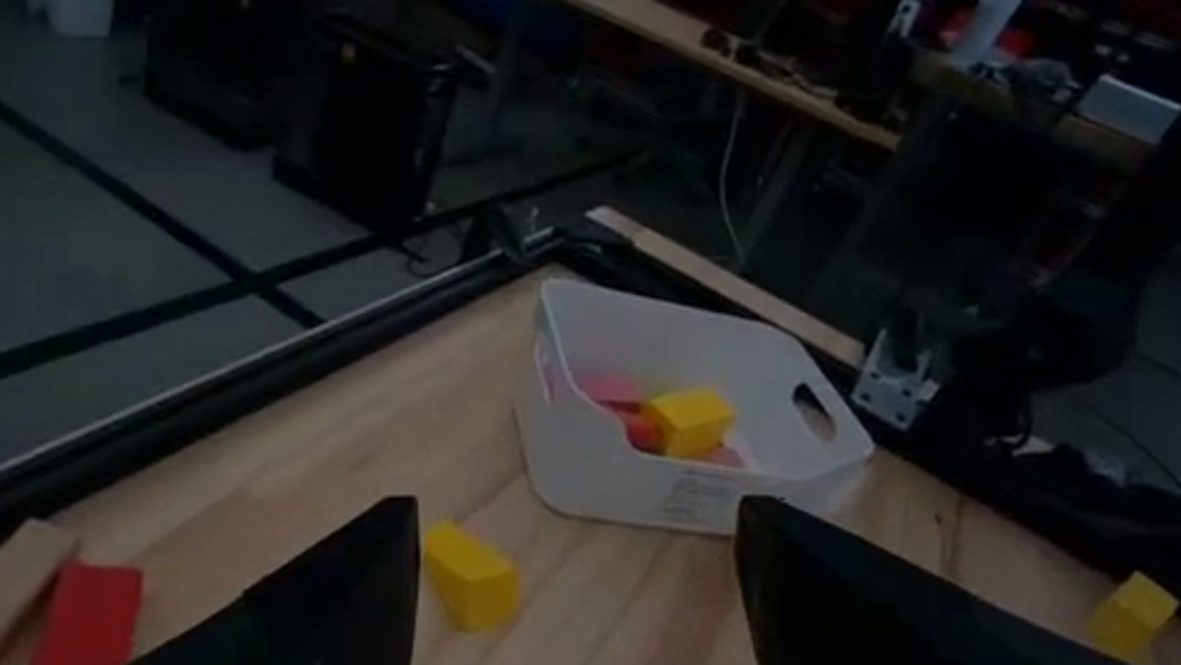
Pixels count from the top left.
> Suppose the image were accidentally flipped horizontally. Would the yellow block near (473, 575) then show up to the left or right of the red block near (97, 597)?
1) right 2) left
2
> In the camera image, which way does the gripper travel when it goes straight from the red block near (97, 597) over to the yellow block near (473, 575): right or left?
1) left 2) right
2
